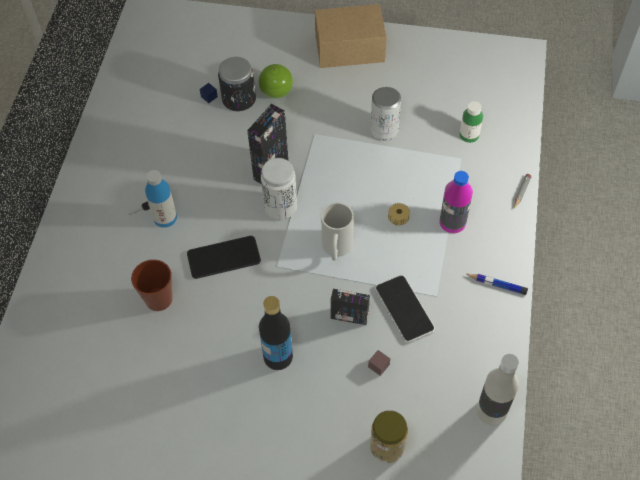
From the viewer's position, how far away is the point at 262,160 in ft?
6.734

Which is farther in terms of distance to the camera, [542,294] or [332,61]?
[542,294]

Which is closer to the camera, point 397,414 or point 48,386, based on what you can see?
point 397,414

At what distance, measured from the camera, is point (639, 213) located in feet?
9.225

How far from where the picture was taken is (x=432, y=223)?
6.810ft

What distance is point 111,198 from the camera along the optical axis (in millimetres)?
2127

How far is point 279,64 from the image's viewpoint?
7.364 feet

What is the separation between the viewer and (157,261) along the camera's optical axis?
1.927 m

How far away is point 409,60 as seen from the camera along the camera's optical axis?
233.2 centimetres

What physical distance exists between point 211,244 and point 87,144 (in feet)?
1.376

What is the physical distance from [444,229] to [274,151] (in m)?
0.411

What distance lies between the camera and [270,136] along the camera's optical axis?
2022 millimetres

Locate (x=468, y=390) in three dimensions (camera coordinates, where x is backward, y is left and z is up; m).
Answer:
(-1.868, -0.295, -0.299)

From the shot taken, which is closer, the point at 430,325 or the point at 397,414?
the point at 397,414

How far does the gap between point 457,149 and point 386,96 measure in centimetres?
21.5

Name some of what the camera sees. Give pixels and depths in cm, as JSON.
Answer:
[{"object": "mug", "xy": [337, 237], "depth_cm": 195.5}, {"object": "box", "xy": [267, 139], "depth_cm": 201.7}]

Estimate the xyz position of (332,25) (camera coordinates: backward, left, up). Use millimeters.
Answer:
(-2278, -30, 519)

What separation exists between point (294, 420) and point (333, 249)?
0.359 metres
